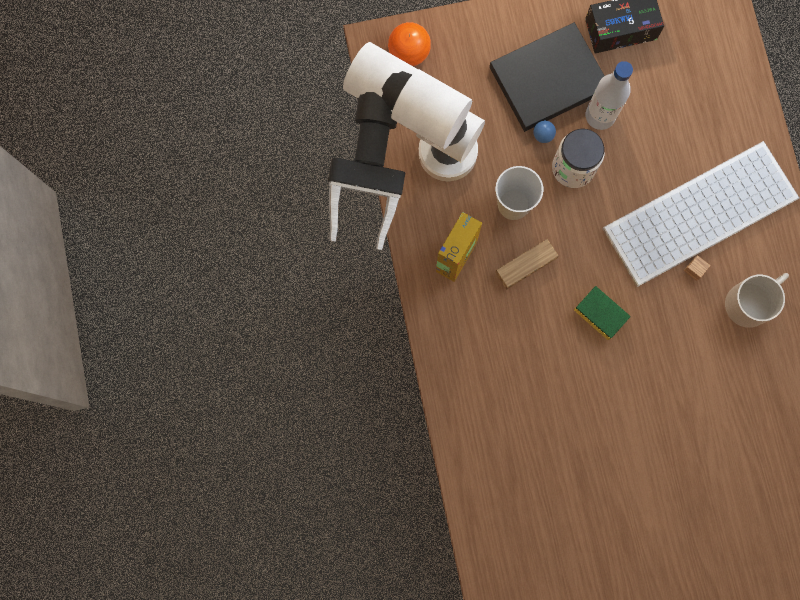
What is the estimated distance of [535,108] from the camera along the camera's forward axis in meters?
2.054

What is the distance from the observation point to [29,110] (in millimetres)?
3088

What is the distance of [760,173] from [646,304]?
0.337 metres

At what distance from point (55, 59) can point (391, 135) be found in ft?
4.872

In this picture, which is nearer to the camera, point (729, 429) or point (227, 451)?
point (729, 429)

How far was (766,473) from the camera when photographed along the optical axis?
1958 mm

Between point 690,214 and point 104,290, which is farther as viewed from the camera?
point 104,290

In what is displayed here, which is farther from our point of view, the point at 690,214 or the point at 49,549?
the point at 49,549

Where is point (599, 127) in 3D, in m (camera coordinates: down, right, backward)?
(-0.334, 0.386, -2.063)

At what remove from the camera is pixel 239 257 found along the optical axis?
300.7 cm

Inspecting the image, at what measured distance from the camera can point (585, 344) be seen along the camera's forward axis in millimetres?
2002

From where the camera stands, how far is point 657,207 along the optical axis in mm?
2029

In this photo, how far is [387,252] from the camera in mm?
3006

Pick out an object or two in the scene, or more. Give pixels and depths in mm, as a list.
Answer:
- bottle [609, 97]: 1926 mm
- box [623, 23]: 2044 mm

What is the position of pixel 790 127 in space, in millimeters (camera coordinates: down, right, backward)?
(-495, 1121, -3059)

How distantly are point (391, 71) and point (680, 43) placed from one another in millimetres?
741

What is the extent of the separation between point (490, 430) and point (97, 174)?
5.282 ft

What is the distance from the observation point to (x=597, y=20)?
2.045m
